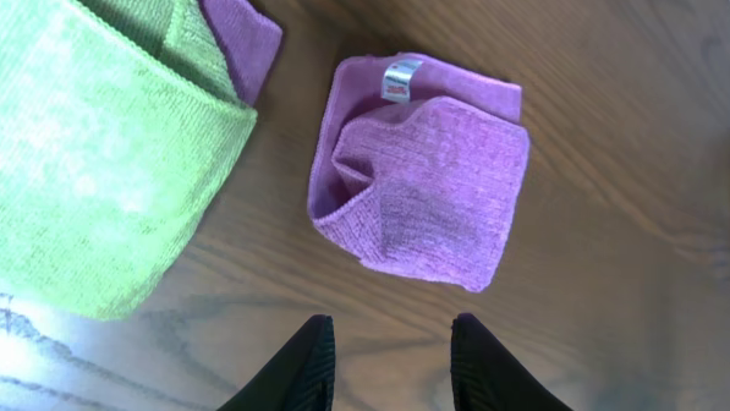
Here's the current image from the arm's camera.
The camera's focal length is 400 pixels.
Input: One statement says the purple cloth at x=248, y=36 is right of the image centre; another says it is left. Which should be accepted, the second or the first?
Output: The second.
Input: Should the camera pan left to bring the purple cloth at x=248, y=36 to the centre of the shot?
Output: Yes.
